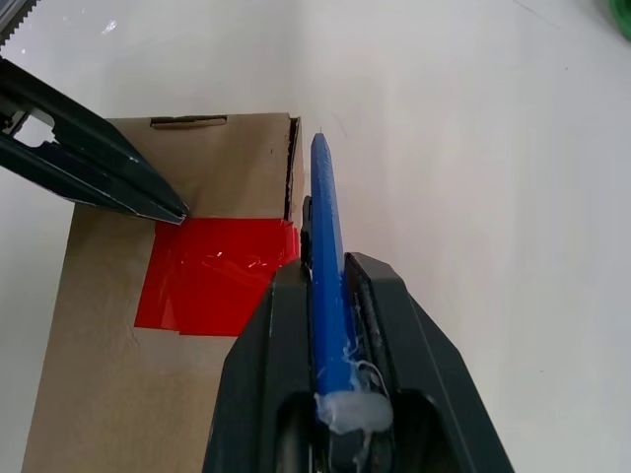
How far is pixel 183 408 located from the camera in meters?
0.134

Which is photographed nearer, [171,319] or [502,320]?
[171,319]

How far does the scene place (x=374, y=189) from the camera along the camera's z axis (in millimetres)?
210

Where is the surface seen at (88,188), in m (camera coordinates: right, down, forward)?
(-0.080, -0.017, 0.139)

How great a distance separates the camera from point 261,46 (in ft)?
0.798

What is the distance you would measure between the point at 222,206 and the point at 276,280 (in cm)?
8.4

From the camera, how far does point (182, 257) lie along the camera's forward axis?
0.149 metres

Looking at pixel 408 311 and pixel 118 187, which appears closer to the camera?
pixel 408 311

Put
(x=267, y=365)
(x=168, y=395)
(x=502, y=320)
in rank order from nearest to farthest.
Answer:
(x=267, y=365) < (x=168, y=395) < (x=502, y=320)

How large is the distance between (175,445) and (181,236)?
0.243 feet

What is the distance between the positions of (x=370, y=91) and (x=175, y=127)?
11.7 centimetres

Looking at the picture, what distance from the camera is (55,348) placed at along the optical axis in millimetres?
145

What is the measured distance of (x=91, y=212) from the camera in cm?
15.8

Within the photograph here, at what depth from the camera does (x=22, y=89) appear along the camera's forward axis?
0.132 metres

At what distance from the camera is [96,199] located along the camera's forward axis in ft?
0.463

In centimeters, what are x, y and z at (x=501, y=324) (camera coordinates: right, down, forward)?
(9.2, 4.3, 18.5)

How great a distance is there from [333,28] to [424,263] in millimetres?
157

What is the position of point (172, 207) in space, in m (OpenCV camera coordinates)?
(-0.053, -0.011, 0.150)

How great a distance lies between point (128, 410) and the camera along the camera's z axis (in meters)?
0.136

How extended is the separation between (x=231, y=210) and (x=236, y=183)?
0.037 feet

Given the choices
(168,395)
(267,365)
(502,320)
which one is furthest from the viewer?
(502,320)
